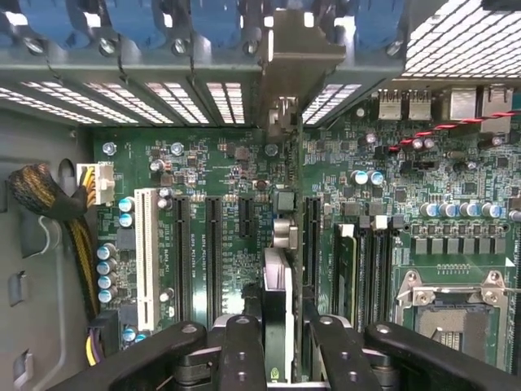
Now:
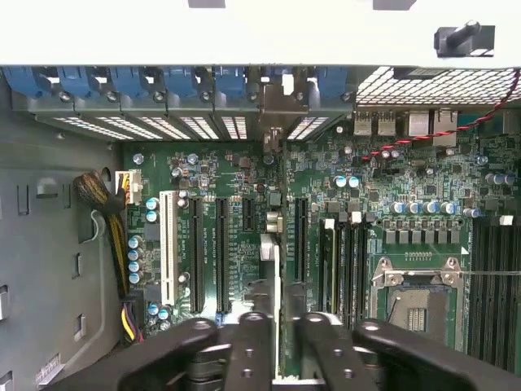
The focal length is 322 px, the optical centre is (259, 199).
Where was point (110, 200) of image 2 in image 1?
[60, 202]
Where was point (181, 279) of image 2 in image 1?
[162, 298]
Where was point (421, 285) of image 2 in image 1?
[456, 304]
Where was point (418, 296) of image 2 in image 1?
[452, 317]
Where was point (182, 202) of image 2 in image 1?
[164, 202]
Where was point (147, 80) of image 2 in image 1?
[86, 18]
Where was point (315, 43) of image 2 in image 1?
out of view
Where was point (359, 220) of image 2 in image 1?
[384, 226]
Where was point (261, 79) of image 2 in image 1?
[265, 21]
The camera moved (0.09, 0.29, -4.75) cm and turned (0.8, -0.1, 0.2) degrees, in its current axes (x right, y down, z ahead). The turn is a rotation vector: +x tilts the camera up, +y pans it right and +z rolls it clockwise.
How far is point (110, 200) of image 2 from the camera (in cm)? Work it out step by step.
Same point in image 1: (60, 202)
Lens distortion: small
With the camera's turn undone = (60, 202) rotated by (-0.8, 0.1, -0.2) degrees = (61, 207)
Disparity in x = 61 - 110 = -49 px
Pixels from centre = 61 - 259 = -198 px
Depth = (focal length * move right - pixels from centre * move ahead) / disparity = (322 * 0.09 - (-198) * (-4.75)) / (-49) = (28.98 - 940.5) / (-49) = -911.52 / (-49) = 18.6 cm
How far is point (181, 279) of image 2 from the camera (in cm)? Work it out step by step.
Same point in image 1: (162, 298)
Lens distortion: small
With the camera's turn undone = (162, 298) rotated by (-0.8, 0.1, -0.2) degrees = (163, 303)
Disparity in y = 303 - 279 = 24 px
Pixels from centre = 303 - 199 = 104 px
Depth = (focal length * move down - pixels from centre * move ahead) / disparity = (322 * 0.29 - 104 * (-4.75)) / 24 = (93.38 - (-494)) / 24 = 587.38 / 24 = 24.5 cm
